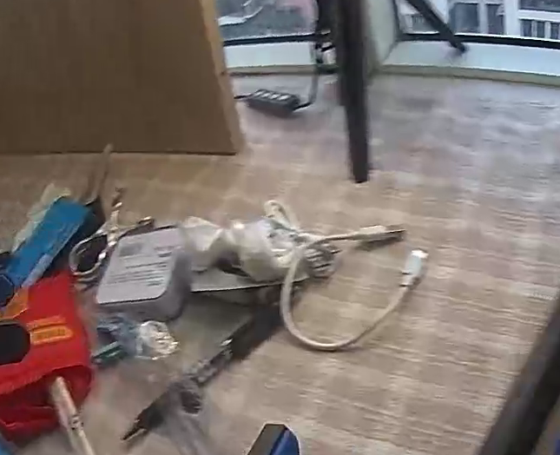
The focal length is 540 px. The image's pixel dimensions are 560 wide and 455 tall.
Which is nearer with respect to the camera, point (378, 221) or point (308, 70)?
point (378, 221)

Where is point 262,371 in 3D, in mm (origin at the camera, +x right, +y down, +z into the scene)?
(-12, 85, 316)

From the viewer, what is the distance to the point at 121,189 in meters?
0.52

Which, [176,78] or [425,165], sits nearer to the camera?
[425,165]

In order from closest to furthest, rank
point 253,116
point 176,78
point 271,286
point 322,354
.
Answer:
point 322,354
point 271,286
point 176,78
point 253,116

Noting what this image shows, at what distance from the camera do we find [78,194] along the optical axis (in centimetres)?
54.0

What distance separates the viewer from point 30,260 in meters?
0.46

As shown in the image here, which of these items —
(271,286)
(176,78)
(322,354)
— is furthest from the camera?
(176,78)

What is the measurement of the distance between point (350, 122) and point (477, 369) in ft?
0.67

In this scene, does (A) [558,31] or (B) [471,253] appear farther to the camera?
(A) [558,31]

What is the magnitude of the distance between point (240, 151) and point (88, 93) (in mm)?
196

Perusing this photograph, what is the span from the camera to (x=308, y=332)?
0.33 m

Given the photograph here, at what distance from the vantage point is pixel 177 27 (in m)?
0.43

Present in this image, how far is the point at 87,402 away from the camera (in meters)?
0.35

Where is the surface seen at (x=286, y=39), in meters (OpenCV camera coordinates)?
(-0.002, -0.210, 0.577)

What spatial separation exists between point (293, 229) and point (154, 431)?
0.16 m

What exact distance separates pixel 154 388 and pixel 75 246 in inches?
5.78

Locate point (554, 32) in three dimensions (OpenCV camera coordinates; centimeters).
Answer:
(23.9, -18.9, 42.5)

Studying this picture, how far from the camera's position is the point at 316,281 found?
351mm

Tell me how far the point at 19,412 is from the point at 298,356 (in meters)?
0.21

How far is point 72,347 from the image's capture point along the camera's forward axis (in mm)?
355

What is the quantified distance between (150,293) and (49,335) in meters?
0.08

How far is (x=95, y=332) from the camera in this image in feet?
1.28
